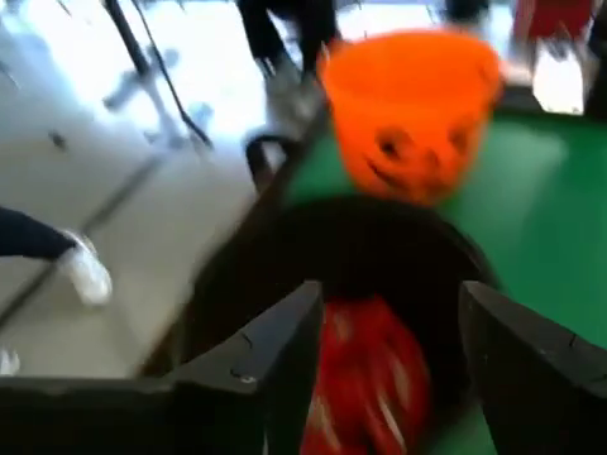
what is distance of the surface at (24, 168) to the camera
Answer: 2.318 m
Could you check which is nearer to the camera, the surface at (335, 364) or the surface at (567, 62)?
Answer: the surface at (335, 364)
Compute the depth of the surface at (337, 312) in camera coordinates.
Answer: 0.305 m
